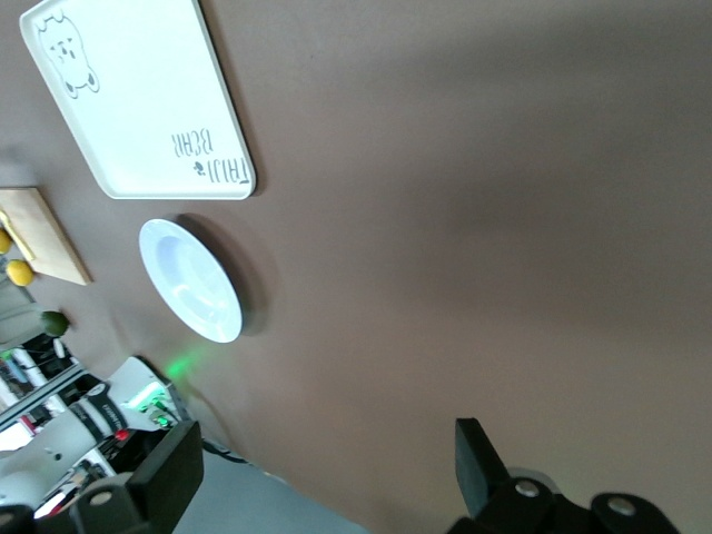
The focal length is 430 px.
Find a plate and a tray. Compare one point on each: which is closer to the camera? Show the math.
Plate: pixel (193, 280), depth ≈ 70.1 cm
Tray: pixel (134, 96), depth ≈ 54.9 cm
Compare the depths: 54.9 < 70.1
Closer: tray
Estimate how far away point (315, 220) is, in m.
0.482
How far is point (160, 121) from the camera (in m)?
0.545
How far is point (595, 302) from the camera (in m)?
0.345
